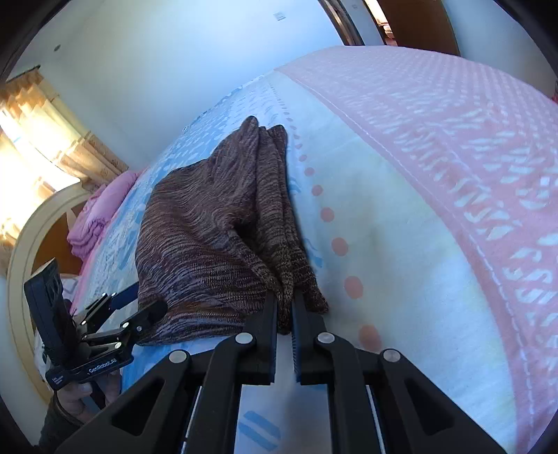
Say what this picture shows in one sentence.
A folded dark brown piece of fabric lies on a bed with a blue and pink patterned sheet, with black gripper parts in the foreground.
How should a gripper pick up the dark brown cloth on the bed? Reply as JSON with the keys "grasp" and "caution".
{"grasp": "Pinch a bunched fold of the fabric between the jaws and lift slowly.", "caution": "Avoid catching the bed sheet underneath along with the cloth."}
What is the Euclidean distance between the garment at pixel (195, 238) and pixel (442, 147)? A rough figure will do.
roughly 9 in
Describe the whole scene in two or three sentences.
The view is of a bedroom, seen through a wide-angle lens, with a bed covered in a light blue and pink patterned sheet. A dark brown cloth is folded on the bed, and black gripper parts reach in from the bottom of the view. On the left there are pink folded fabric and a bright curtained window, and the walls are pale blue.
